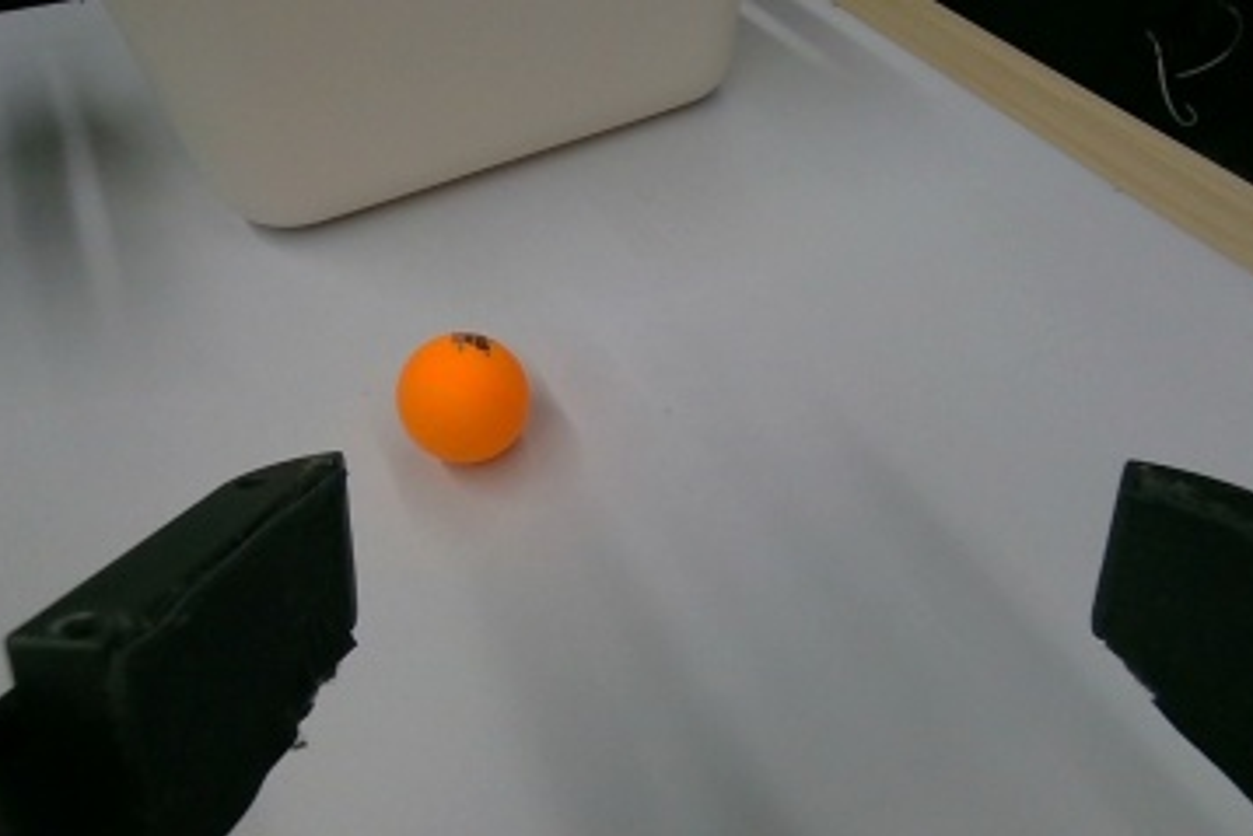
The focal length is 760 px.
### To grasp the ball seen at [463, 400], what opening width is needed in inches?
1.5 inches.

